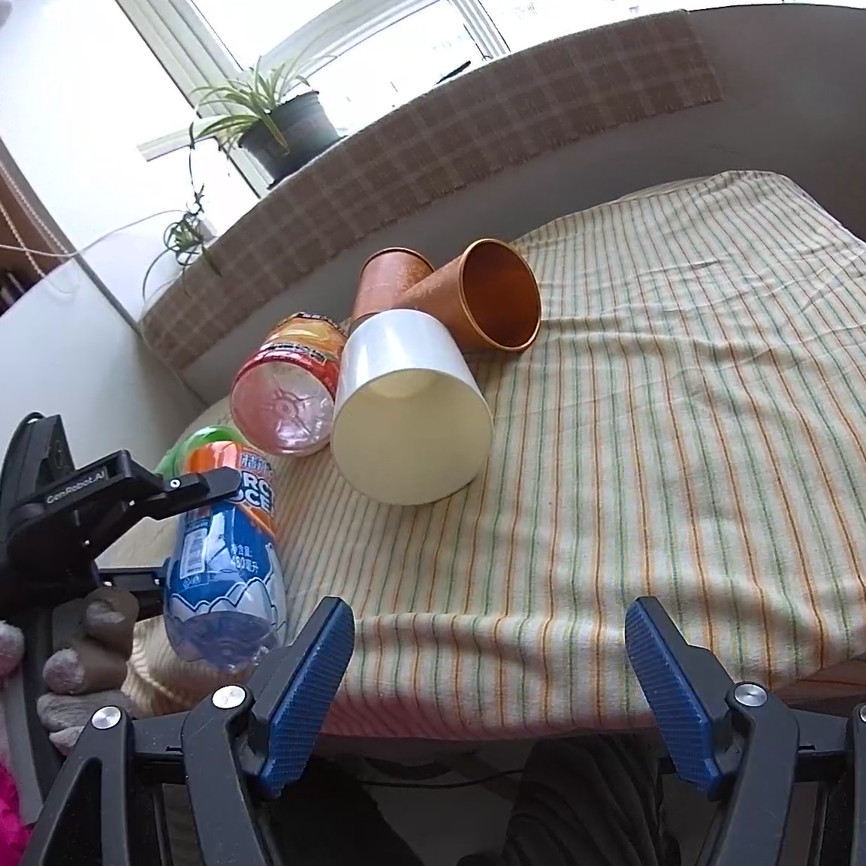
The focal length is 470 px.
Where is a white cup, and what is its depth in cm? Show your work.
Location: (413, 427)
Opposite edges: (337, 398), (491, 419)
Span in pixels = sqrt((491 - 337)**2 + (419 - 398)**2) = 155 px
Real span ~ 6.9 cm
Distance = focal length * real span / span in pixels = 470 * 6.9 / 155 = 20.9 cm
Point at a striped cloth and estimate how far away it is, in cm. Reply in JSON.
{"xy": [743, 427], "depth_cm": 16.7}
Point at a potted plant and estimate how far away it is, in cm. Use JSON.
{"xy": [279, 125], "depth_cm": 46.5}
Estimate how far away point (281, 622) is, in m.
0.204
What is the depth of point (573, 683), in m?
0.138
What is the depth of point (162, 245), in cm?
65.8
